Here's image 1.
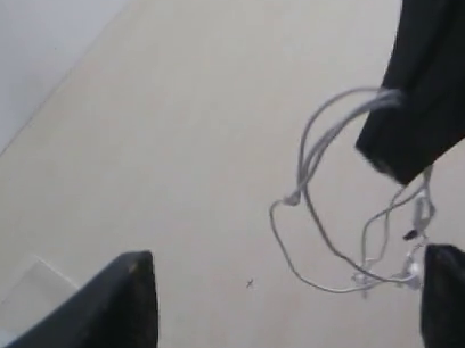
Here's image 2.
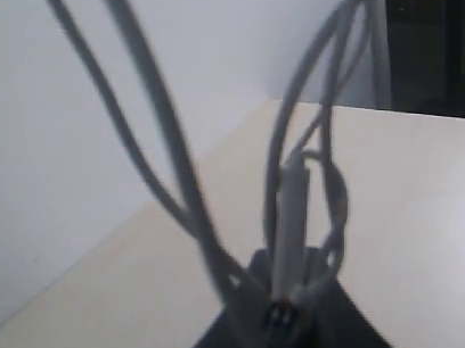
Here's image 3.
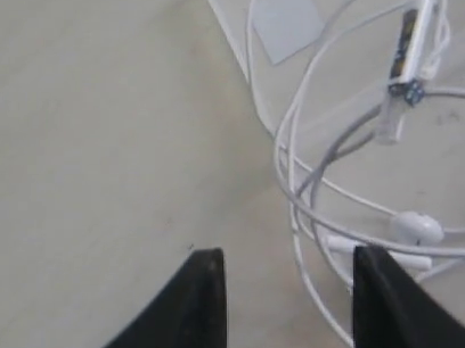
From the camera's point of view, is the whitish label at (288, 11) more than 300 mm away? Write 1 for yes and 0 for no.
0

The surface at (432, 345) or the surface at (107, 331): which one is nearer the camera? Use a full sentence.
The surface at (432, 345) and the surface at (107, 331) differ in depth, and the closer of them is the surface at (432, 345).

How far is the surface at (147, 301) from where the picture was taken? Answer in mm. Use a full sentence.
From the viewpoint of this photo, the surface at (147, 301) is 220 mm away.

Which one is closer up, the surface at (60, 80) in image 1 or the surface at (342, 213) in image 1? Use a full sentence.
Of the surface at (60, 80) in image 1 and the surface at (342, 213) in image 1, the camera is closer to the surface at (342, 213) in image 1.

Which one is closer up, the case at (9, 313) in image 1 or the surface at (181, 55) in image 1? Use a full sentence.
Of the surface at (181, 55) in image 1 and the case at (9, 313) in image 1, the one nearer the lens is the case at (9, 313) in image 1.

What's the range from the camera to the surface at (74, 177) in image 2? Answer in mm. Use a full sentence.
From the look of it, the surface at (74, 177) in image 2 is 715 mm from the camera.

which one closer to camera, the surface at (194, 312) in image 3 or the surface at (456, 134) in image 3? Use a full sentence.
Weighing the surface at (194, 312) in image 3 against the surface at (456, 134) in image 3 for camera distance, the nearer is the surface at (194, 312) in image 3.

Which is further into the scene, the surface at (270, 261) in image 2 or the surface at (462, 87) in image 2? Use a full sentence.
Between the surface at (270, 261) in image 2 and the surface at (462, 87) in image 2, the object deeper in the scene is the surface at (462, 87) in image 2.

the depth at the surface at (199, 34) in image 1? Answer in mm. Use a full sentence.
Relative to the camera, the surface at (199, 34) in image 1 sits at a depth of 787 mm.

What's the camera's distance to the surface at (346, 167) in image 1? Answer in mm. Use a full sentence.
The depth of the surface at (346, 167) in image 1 is 613 mm.

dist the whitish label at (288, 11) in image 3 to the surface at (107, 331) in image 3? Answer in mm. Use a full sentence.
From the whitish label at (288, 11) in image 3 to the surface at (107, 331) in image 3 it is 144 mm.

